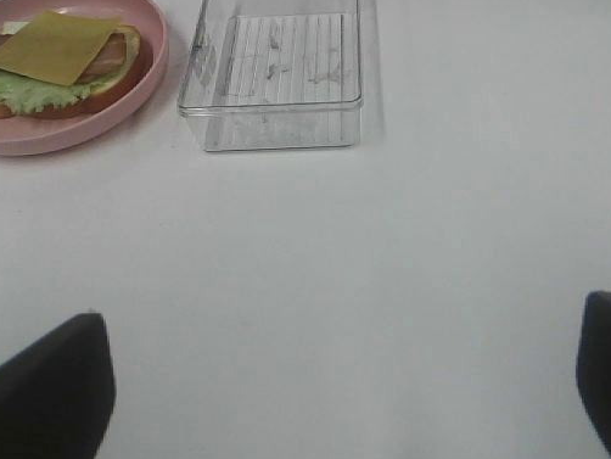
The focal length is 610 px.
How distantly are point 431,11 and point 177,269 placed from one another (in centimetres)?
32.5

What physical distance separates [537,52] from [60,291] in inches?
15.73

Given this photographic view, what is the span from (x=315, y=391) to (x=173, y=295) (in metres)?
0.109

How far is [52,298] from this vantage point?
392 millimetres

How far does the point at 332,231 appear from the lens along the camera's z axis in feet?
1.317

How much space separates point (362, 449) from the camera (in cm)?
31.8

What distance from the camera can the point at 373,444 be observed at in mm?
318

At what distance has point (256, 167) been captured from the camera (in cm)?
44.2

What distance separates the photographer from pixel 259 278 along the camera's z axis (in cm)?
38.6

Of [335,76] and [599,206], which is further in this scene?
[335,76]

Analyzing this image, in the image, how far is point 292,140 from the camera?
1.463 feet

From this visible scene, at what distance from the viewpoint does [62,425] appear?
0.344 ft

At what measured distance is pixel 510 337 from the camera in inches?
13.56

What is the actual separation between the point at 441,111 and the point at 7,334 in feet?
1.078

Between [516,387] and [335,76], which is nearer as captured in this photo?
[516,387]

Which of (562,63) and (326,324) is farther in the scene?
(562,63)

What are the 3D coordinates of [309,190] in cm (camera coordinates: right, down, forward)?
(0.3, -2.7, 42.4)

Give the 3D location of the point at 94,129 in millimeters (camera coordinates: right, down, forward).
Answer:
(-157, -75, 460)

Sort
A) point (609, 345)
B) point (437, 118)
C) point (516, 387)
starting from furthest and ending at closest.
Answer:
point (437, 118)
point (516, 387)
point (609, 345)

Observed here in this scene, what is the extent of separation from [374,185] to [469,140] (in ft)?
0.266

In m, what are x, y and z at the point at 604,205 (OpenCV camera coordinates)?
(0.195, -0.016, 0.391)

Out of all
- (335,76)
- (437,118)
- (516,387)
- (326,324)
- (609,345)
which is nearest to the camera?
(609,345)

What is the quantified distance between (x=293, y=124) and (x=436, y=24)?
18.3cm
